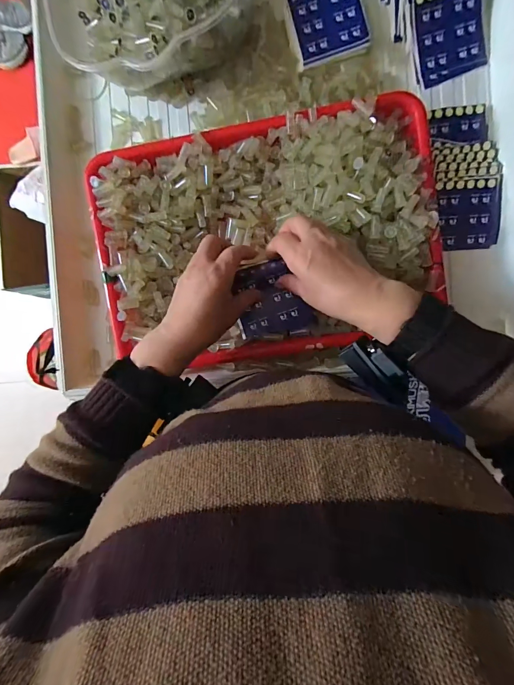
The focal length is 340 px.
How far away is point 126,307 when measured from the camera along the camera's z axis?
40.6 cm

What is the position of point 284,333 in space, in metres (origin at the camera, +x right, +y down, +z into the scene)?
(0.034, -0.011, 0.416)

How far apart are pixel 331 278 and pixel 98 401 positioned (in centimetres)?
24.1

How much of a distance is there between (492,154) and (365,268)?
0.25 meters

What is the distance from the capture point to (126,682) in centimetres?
13.2

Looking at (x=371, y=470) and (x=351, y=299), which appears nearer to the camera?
(x=371, y=470)

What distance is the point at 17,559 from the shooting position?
0.756 ft

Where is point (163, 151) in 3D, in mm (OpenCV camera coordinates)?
(-108, -222, 395)

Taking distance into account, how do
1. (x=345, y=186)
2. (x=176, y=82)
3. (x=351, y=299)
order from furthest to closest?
(x=176, y=82)
(x=345, y=186)
(x=351, y=299)

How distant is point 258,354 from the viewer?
0.42m

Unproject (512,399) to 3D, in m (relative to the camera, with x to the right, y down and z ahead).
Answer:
(0.199, 0.044, 0.265)

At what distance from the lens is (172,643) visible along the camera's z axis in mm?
139

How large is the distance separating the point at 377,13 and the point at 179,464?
0.54 m

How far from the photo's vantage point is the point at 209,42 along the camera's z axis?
0.36m

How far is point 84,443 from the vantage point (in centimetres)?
29.3

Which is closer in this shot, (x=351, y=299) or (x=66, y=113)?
(x=351, y=299)

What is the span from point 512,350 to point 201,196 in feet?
1.15

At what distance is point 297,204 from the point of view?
396 millimetres

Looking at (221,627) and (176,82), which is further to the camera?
(176,82)

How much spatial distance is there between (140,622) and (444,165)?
1.636 ft

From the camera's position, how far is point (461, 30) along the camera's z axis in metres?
0.40

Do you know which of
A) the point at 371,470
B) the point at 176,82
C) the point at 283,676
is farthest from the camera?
the point at 176,82

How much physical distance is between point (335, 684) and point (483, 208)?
1.544ft
